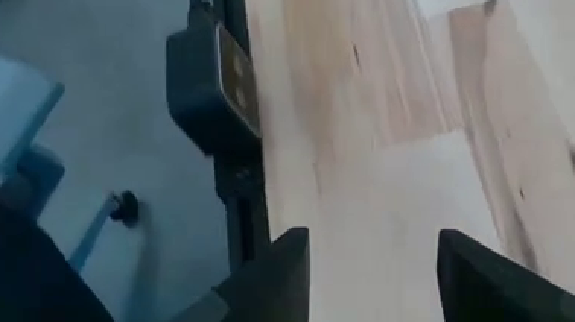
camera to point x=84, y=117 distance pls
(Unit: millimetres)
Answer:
About 1337 mm.
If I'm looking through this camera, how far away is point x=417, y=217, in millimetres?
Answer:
About 212 mm.
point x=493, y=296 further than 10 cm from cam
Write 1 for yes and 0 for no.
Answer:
0
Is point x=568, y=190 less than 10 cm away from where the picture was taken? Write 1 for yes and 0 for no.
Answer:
0
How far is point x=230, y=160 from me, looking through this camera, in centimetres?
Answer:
About 24.7 cm.
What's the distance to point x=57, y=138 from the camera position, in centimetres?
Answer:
About 132.9 cm.
